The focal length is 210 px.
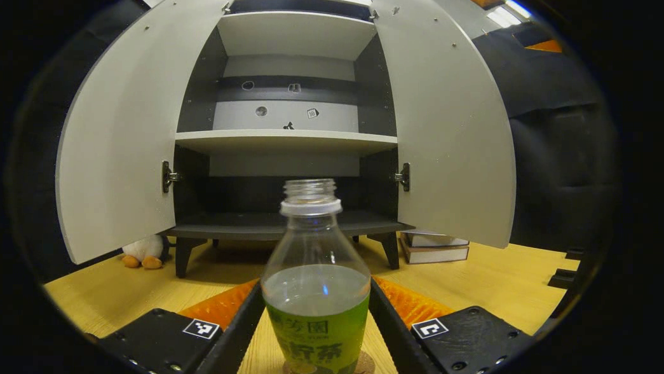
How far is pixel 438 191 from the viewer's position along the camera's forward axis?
0.306 metres

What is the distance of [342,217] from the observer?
510mm

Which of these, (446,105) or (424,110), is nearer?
(446,105)

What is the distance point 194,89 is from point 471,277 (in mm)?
789

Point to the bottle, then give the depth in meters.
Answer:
(316, 296), 0.092 meters

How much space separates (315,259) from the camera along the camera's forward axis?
0.103m

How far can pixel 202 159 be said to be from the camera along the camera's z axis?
1.515 ft

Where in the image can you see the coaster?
(365, 369)

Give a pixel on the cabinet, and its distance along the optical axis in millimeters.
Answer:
(292, 143), 416 millimeters

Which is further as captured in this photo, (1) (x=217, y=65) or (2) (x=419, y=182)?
(1) (x=217, y=65)

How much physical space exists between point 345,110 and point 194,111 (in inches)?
18.51

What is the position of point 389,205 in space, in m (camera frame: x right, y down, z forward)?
(0.132, 0.047, 0.462)

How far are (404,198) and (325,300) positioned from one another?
1.140ft

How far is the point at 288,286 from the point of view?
96 mm

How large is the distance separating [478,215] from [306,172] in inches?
19.17

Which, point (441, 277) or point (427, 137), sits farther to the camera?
point (441, 277)

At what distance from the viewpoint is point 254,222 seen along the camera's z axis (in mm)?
425

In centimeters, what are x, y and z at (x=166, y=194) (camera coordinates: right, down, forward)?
(-27.9, 1.3, 26.3)

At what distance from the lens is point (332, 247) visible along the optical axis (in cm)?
10.8

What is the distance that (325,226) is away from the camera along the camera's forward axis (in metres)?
0.112
